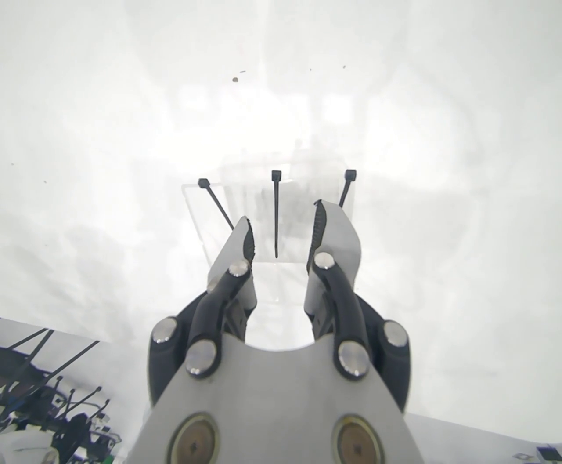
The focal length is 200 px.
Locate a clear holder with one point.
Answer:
(195, 219)

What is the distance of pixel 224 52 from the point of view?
0.102 meters

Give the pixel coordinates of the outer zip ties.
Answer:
(218,204)

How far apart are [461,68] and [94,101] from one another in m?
0.209

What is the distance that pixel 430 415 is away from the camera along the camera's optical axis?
0.843 ft

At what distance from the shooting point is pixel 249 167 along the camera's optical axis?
13.3cm

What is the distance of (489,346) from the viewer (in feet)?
0.623

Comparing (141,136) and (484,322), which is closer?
(141,136)

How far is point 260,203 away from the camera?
5.79 inches

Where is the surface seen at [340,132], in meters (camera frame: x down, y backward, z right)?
(-0.051, -0.115, 0.029)

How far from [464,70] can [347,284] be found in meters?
0.117

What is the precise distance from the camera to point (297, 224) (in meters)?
0.151

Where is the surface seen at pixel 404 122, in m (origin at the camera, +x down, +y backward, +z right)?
(-0.054, -0.108, 0.062)

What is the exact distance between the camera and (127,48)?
4.21 inches

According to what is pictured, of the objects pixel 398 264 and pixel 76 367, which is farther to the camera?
pixel 76 367

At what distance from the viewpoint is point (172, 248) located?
0.184 m

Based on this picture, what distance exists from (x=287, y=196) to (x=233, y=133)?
2.12 inches

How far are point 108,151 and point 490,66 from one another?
234 millimetres

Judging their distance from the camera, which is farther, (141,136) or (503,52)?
(141,136)
